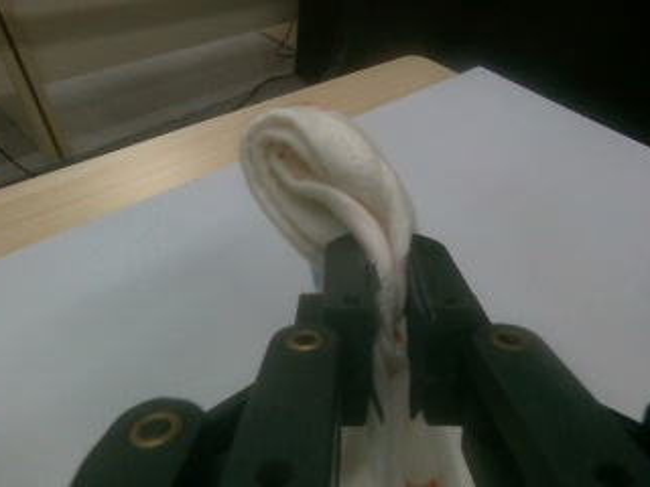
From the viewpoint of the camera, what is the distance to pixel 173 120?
5.153 feet

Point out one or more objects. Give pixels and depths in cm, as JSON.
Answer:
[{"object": "cloth", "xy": [336, 187], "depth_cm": 11.4}]

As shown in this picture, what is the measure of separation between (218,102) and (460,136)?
4.647 feet

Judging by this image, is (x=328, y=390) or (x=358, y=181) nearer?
(x=328, y=390)

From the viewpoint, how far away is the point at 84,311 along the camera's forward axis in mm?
263

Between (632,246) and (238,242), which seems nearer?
(238,242)

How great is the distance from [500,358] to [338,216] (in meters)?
0.059

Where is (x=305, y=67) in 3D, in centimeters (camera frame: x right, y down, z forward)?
(-6.9, -63.8, 160.0)

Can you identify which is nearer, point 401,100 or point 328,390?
point 328,390

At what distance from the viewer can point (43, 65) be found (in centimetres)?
121.6

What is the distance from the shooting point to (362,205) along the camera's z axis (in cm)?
11.3

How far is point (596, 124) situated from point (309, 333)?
1.717ft

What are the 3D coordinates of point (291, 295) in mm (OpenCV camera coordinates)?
(-21, 33, 283)

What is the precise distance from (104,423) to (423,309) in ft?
0.666

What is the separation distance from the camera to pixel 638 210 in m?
0.376

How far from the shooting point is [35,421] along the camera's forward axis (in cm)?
21.9

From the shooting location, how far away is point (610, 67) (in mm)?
680

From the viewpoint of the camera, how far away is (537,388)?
0.196ft
